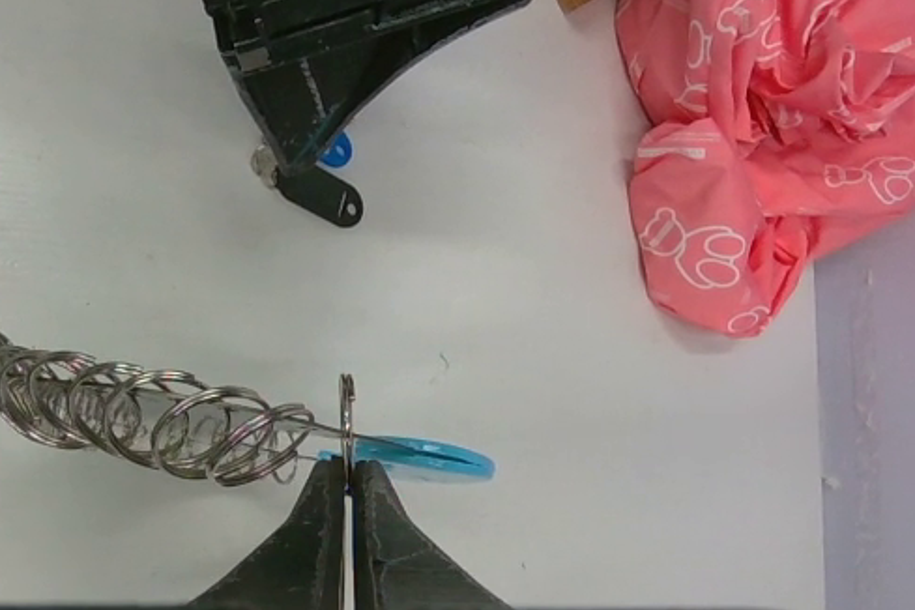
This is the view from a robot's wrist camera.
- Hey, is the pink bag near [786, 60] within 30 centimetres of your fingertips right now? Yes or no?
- No.
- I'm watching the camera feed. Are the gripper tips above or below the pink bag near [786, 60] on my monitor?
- Below.
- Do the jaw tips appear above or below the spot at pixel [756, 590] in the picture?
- Above.
